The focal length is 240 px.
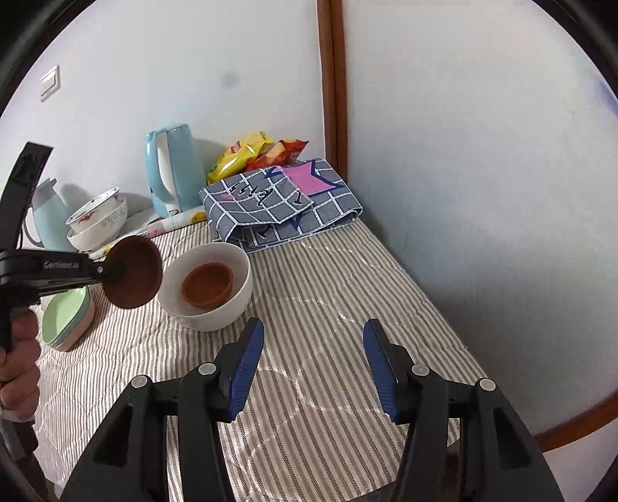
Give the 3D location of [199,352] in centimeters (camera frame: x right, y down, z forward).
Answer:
(-13.7, 10.7, 24.7)

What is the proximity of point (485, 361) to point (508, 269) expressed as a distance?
0.19 m

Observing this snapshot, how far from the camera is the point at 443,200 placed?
1.180 feet

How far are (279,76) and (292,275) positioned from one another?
52.9 cm

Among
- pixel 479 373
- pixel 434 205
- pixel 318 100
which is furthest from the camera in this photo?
pixel 318 100

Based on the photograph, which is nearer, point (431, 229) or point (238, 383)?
point (238, 383)

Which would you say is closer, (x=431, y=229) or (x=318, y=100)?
(x=431, y=229)

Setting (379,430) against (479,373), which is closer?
(379,430)

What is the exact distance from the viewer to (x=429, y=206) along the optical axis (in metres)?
0.40

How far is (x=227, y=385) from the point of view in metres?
0.07

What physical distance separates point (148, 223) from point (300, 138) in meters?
0.47

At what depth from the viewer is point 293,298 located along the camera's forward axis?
308 mm

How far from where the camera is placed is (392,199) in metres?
0.51

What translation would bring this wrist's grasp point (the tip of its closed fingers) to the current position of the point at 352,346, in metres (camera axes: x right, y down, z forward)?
(0.042, 0.057, 0.125)

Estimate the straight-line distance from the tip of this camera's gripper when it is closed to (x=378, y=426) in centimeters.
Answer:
14.8

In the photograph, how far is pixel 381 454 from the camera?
163 millimetres

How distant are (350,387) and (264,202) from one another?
0.34 m

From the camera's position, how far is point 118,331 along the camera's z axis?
0.26 meters

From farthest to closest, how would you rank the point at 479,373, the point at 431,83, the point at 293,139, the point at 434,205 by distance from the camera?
the point at 293,139 > the point at 434,205 > the point at 431,83 > the point at 479,373

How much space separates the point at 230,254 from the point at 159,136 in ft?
0.98

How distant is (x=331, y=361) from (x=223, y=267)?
17.6 centimetres

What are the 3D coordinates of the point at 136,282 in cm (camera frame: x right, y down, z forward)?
(-17.0, 1.8, 18.2)

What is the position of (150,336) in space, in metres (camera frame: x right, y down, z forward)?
(-0.222, 0.100, 0.258)

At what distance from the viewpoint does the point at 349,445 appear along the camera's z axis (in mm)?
174

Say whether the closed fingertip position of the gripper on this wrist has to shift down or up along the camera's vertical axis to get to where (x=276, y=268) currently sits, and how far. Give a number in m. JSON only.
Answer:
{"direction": "up", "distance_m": 0.029}

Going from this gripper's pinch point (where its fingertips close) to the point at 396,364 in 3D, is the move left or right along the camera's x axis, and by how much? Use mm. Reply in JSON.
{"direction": "right", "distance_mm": 31}

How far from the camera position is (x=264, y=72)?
1.501 feet
